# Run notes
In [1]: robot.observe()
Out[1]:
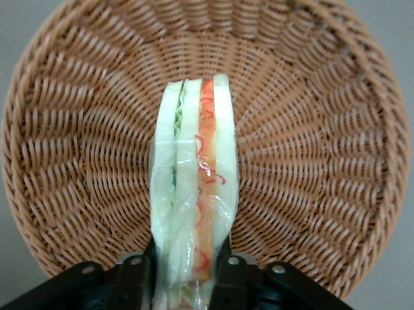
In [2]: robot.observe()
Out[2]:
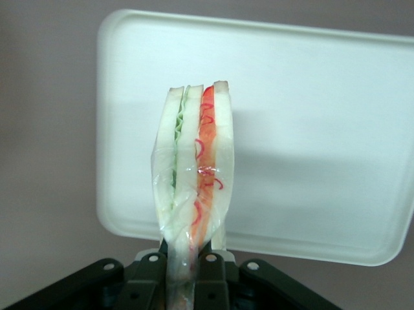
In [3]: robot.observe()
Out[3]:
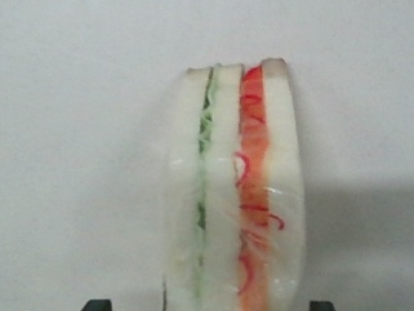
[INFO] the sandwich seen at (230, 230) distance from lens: 7 inches
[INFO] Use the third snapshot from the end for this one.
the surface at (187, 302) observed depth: 5 inches
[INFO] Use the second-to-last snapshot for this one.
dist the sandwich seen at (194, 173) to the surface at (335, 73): 9 inches
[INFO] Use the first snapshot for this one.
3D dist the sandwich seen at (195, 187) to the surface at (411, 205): 9 inches
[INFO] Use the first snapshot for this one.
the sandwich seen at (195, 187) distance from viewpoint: 6 inches
